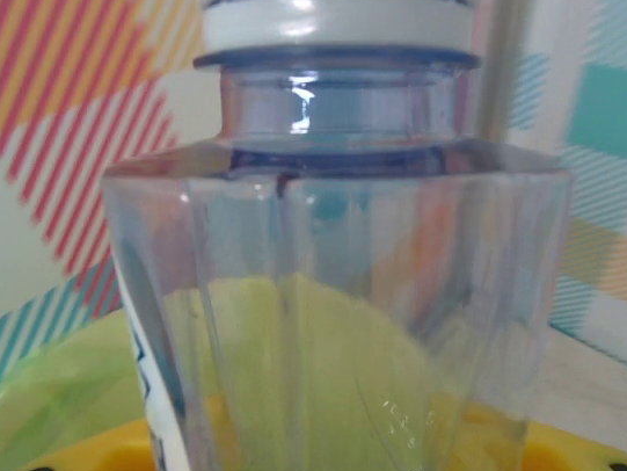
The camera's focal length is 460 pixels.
distance from camera to the bin at (56, 390) (inches): 10.0
distance the bin at (56, 390) to the spot at (87, 317) (inches): 1.7
the spot at (64, 333) distance from viewpoint (inches): 10.3
the spot at (72, 252) distance to camera (inches): 9.7
